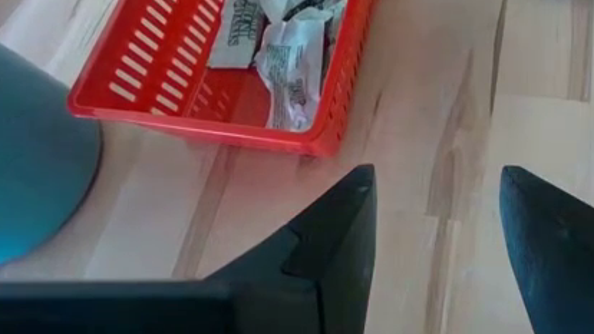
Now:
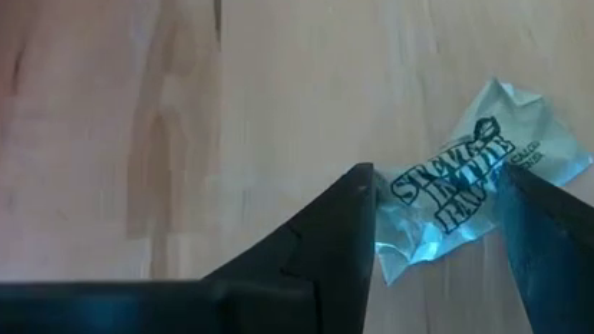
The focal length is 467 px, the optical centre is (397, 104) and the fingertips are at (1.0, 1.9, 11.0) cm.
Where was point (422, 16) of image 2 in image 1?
out of view
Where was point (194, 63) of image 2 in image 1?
[474, 126]
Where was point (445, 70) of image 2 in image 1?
out of view
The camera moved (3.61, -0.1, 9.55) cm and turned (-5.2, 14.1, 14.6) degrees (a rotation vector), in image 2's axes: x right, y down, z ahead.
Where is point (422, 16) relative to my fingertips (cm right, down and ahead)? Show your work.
Same point in image 1: out of view, so can't triangulate
Depth ≈ 12.7 cm
Right of the camera = (x − centre x) × depth ÷ focal length = (422 − 397) × 12.7 ÷ 467 = 0.7 cm
Down from the camera = (y − centre y) × depth ÷ focal length = (16 − 104) × 12.7 ÷ 467 = -2.4 cm
From the fingertips = (right, down, depth) − fingertips = (0.7, -2.4, 12.7) − (1.0, 1.9, 11.0) = (-0.3, -4.3, 1.7) cm
Between the fingers? no
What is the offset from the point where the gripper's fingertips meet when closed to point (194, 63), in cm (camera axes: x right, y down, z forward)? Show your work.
Same point in image 1: (474, 126)
Lens distortion: small
With the camera's turn undone = (474, 126) rotated by (5.2, -14.1, -14.6) degrees = (357, 78)
Shift in x = 357 − 194 = 163 px
Pixels from centre = 357 − 397 = -40 px
Depth = (focal length × move right − pixels from centre × move ahead) ÷ shift = (467 × 3.61 − (-40) × 9.55) ÷ 163 = (1685.87 − (-382)) ÷ 163 = 2067.87 ÷ 163 = 12.7 cm
Right of the camera = (x − centre x) × depth ÷ focal length = (194 − 397) × 12.7 ÷ 467 = -5.5 cm
Down from the camera = (y − centre y) × depth ÷ focal length = (63 − 104) × 12.7 ÷ 467 = -1.1 cm
From the fingertips = (right, down, depth) − fingertips = (-5.5, -1.1, 12.7) − (1.0, 1.9, 11.0) = (-6.5, -3.0, 1.7) cm
Between the fingers? no
